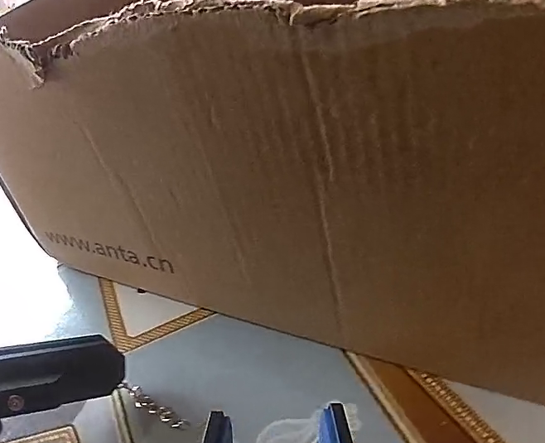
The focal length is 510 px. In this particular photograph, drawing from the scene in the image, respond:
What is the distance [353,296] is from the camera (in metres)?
0.137

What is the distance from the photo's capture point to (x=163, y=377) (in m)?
0.163

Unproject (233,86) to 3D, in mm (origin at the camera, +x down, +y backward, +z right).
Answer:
(-29, -108, -8)

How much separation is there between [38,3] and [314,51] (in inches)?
6.69

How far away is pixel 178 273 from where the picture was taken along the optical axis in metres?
0.175

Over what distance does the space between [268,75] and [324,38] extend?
16 millimetres

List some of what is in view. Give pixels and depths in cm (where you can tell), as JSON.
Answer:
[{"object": "torn brown cardboard box", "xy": [484, 219], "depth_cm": 9.9}, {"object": "thin chain", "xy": [157, 406]}]

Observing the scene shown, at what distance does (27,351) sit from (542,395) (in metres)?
0.151

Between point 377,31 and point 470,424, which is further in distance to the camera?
point 470,424

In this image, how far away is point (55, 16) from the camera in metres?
0.208

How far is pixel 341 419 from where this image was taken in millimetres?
107

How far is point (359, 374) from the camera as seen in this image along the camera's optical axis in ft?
0.490

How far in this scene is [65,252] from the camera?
214 mm

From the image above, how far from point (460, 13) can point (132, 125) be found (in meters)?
0.090

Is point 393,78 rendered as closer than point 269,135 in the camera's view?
Yes

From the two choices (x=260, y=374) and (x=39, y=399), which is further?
(x=260, y=374)

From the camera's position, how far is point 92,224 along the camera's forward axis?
18.2 cm

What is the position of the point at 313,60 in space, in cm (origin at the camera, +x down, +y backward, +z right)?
(-3.1, -9.4, 0.8)
